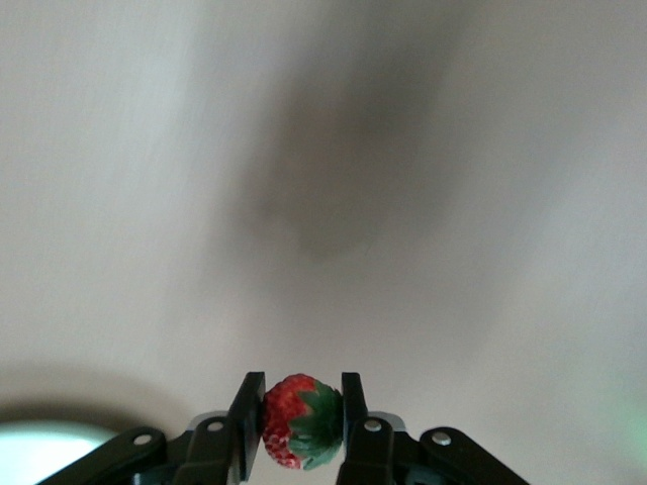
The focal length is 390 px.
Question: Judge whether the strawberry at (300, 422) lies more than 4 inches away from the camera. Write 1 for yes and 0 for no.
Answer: 1

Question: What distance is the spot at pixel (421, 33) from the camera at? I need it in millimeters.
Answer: 198

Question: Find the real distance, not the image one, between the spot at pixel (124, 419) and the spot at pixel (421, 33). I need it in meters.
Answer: 0.301

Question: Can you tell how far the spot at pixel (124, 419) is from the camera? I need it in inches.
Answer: 10.5

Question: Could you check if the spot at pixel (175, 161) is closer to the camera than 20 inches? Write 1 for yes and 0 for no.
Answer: 1

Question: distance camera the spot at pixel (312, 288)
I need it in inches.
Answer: 9.8

